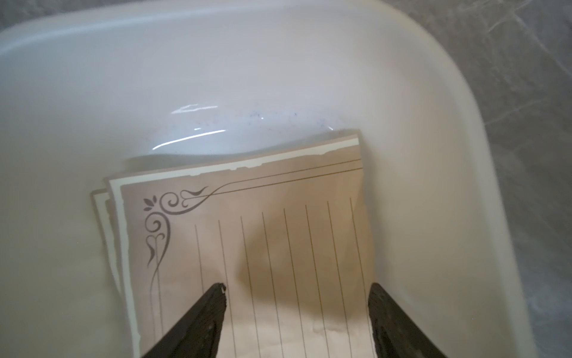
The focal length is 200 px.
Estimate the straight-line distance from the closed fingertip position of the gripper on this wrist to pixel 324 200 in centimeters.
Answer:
5.1

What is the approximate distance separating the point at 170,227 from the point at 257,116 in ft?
0.26

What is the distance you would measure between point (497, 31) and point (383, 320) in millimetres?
193

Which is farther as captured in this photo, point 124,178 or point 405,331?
point 124,178

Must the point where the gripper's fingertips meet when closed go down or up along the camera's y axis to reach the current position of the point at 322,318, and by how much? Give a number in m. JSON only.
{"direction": "down", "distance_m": 0.025}

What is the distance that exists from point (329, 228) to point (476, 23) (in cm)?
16.7

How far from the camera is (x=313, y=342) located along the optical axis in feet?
0.38

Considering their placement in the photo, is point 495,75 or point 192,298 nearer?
point 192,298

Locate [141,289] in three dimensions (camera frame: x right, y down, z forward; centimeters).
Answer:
(-8.7, 5.8, 11.5)

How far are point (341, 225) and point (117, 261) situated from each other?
13.1 cm

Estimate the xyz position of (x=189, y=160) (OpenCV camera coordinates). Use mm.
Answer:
(-60, -11, 117)

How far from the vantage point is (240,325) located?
11.7 cm

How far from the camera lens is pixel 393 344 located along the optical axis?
0.07 metres

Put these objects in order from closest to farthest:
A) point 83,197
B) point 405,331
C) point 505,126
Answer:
1. point 405,331
2. point 83,197
3. point 505,126

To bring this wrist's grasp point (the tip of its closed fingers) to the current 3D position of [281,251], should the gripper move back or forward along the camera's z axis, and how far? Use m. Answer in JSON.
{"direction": "forward", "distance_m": 0.025}

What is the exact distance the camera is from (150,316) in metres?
0.12

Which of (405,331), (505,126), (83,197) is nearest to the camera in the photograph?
(405,331)

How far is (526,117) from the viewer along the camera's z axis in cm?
13.5

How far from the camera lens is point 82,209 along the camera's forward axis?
11.3 centimetres

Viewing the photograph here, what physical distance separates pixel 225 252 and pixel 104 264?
0.07m

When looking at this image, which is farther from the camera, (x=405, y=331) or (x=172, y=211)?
(x=172, y=211)

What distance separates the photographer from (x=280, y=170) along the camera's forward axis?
0.12 m

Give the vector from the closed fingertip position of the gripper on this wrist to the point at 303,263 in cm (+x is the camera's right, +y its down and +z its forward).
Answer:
(0.6, -0.4, 2.5)

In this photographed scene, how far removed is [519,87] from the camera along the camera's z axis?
13.7cm

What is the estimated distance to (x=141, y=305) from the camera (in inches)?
4.53

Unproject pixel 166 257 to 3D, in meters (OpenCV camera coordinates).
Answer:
(-0.073, 0.042, 0.117)

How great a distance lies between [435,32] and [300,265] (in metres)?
0.17
